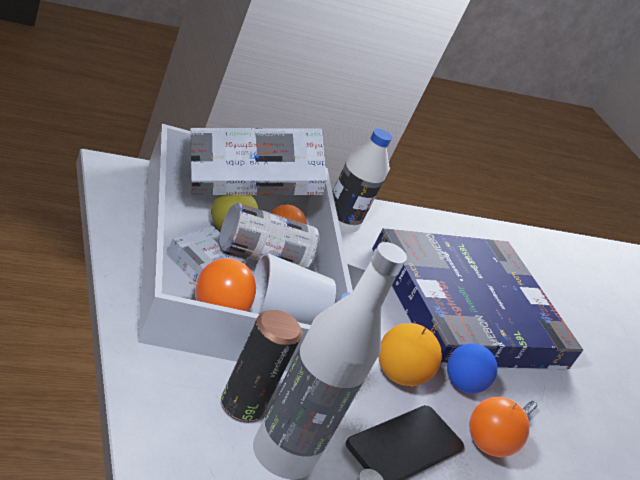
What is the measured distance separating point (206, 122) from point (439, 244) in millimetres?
997

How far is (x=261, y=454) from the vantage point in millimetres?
1042

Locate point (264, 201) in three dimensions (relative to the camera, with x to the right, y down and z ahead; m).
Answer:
(-0.085, -0.059, 1.453)

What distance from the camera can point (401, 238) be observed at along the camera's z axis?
144.0 centimetres

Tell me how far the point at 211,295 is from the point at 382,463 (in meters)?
0.285

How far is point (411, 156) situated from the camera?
12.744ft

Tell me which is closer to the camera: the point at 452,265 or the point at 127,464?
the point at 127,464

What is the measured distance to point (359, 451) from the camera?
3.627ft

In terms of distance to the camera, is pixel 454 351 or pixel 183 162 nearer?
pixel 454 351

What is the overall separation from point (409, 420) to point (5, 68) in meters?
2.528

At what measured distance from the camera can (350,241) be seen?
1461mm

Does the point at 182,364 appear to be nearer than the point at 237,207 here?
Yes

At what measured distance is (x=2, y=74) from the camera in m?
3.219

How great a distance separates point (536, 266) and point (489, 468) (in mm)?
524

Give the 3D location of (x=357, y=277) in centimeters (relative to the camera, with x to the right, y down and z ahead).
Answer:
(5.5, 5.5, 137.9)

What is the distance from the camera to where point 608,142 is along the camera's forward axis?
483.2cm

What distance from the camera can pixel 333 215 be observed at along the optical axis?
1.357m

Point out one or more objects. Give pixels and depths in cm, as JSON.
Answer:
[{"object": "cup", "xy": [291, 289], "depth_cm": 118.1}, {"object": "ball", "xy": [472, 368], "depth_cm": 123.6}]
